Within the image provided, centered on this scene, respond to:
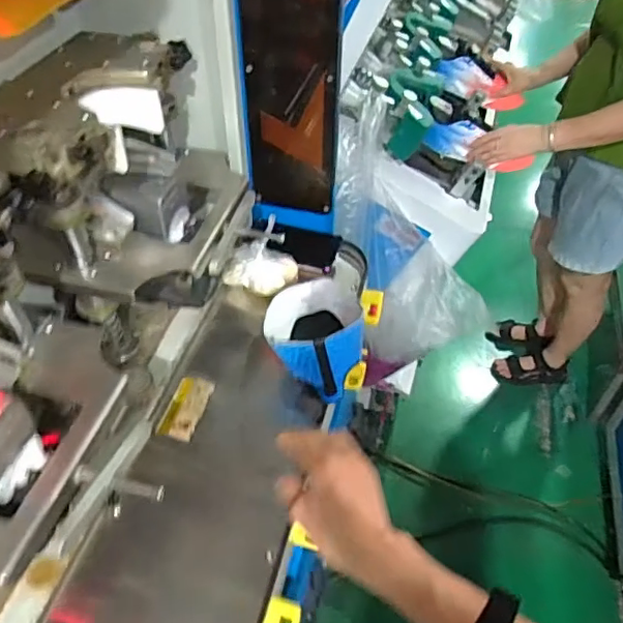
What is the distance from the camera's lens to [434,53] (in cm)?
134.1

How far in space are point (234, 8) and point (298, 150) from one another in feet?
1.31

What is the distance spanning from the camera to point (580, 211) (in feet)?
4.42

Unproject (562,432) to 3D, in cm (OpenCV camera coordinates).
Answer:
(75.9, 36.4, 174.4)

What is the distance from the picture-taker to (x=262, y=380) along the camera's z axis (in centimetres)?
87.0

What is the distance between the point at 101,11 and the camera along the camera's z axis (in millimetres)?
837

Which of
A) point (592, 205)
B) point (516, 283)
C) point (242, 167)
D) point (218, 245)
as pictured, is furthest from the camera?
point (516, 283)

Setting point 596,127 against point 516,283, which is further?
point 516,283

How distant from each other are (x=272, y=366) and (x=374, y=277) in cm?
49.0

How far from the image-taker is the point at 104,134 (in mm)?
637

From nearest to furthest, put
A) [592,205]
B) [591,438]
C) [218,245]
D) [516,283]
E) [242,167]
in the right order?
[218,245]
[242,167]
[592,205]
[591,438]
[516,283]

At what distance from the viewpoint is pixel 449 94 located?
1.38 metres

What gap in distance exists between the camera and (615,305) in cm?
177.1

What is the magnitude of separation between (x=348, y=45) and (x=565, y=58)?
664 millimetres

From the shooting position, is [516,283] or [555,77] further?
[516,283]

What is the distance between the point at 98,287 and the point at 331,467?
398 millimetres

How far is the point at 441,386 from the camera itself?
181.1 centimetres

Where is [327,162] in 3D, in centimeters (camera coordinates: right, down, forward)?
(2.5, -23.6, 91.6)

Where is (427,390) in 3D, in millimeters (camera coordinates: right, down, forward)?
(361, 246, 1790)

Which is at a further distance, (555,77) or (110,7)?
(555,77)

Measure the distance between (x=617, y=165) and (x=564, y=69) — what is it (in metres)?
0.32

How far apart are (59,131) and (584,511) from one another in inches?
64.03

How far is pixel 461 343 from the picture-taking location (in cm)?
186.6
